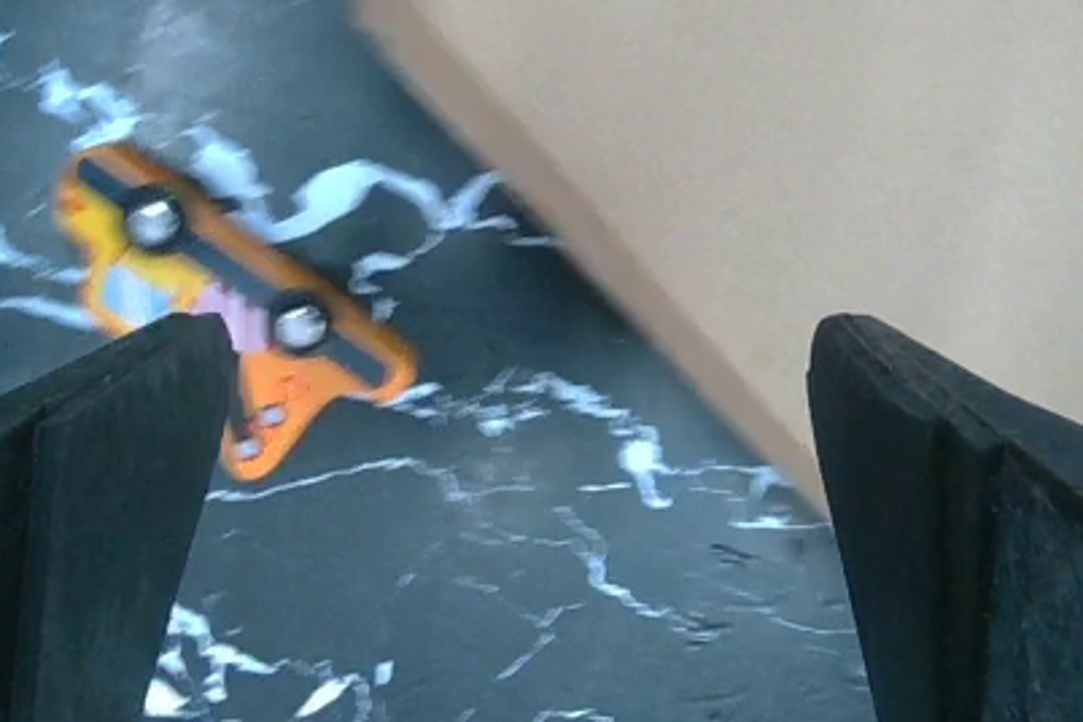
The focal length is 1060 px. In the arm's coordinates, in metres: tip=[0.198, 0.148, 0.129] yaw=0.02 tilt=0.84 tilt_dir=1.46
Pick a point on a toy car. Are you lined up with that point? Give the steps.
Toy car: at (168, 249)
Where the gripper would land if lowered straight down: (452, 265)
Gap right in the picture ≈ -0.064 m
Gap up in the picture ≈ 0.005 m
Picture right, in the arm's axes = (cos(yaw), sin(yaw)) = (cos(0.02), sin(0.02)) = (1.000, 0.020)
Picture up, in the arm's axes = (-sin(yaw), cos(yaw)) = (-0.020, 1.000)
Move = gap right · picture right + gap up · picture up = -0.064 · (1.000, 0.020) + 0.005 · (-0.020, 1.000) = (-0.064, 0.004) m
New position = tip + move = (0.198, 0.148) + (-0.064, 0.004) = (0.134, 0.152) m
Distance to move = √((-0.064)² + 0.004²) = 0.064 m
Lined up (within 0.02 m)? 0.064 ≥ 0.02, so no
